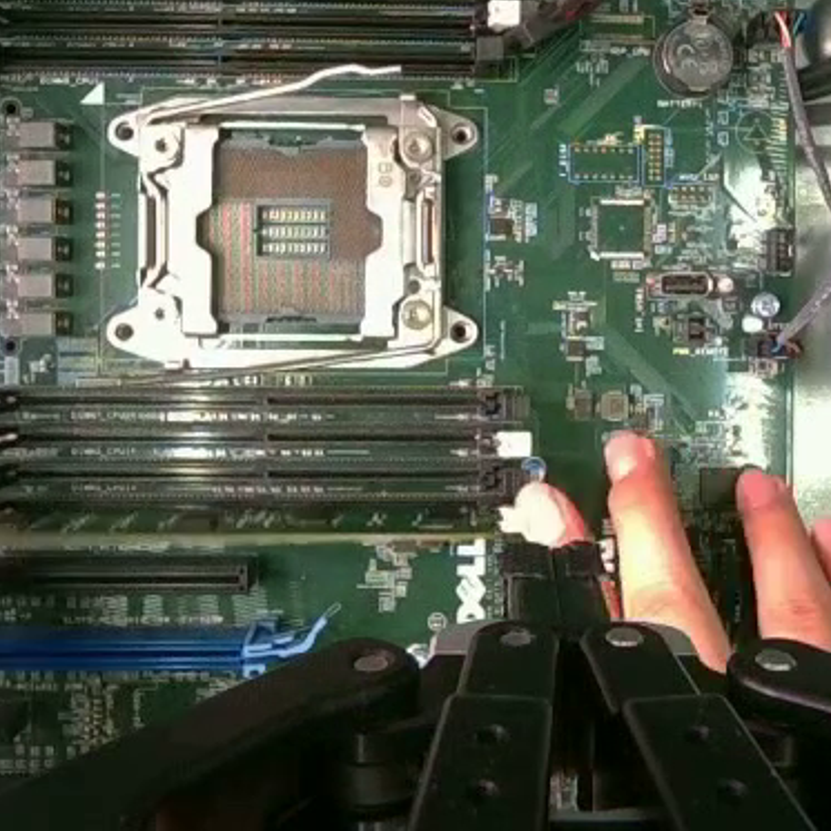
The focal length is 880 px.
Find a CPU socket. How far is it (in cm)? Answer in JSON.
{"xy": [292, 208], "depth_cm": 24.6}
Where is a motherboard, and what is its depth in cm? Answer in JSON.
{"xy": [228, 350], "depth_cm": 24.6}
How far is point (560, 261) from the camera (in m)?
0.25
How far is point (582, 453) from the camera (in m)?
0.25
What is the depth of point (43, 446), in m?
0.24
